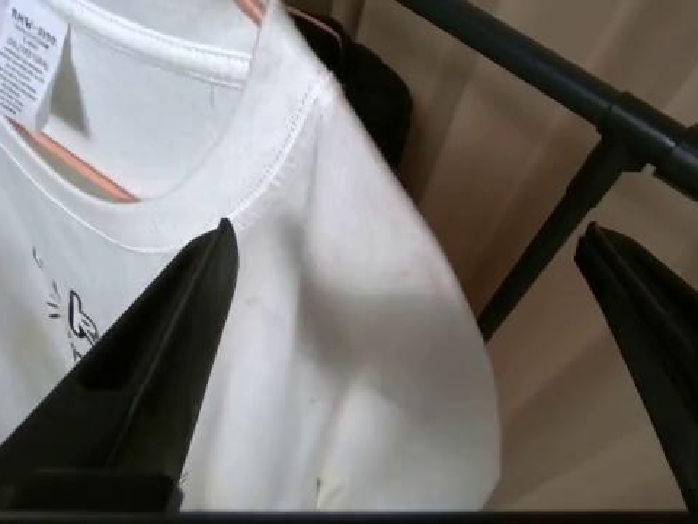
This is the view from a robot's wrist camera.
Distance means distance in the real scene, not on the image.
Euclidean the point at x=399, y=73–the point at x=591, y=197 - 0.439 m
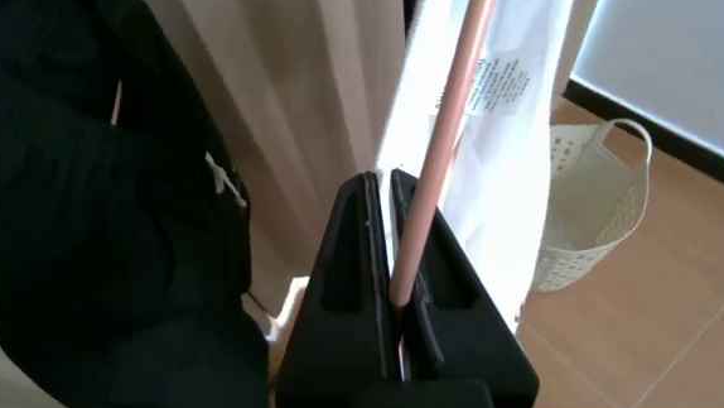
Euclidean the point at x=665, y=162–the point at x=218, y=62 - 1.473 m
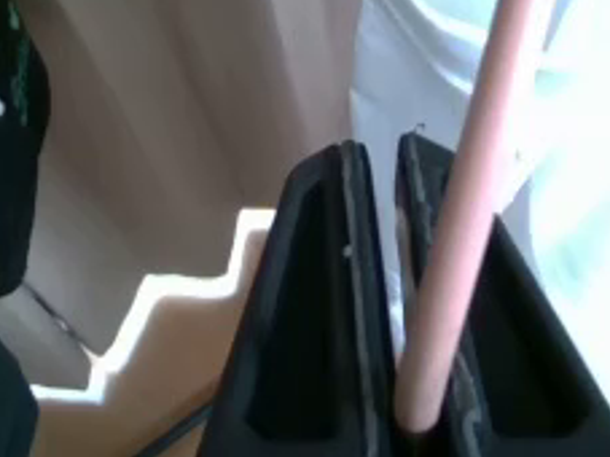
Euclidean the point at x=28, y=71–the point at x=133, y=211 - 0.414 m
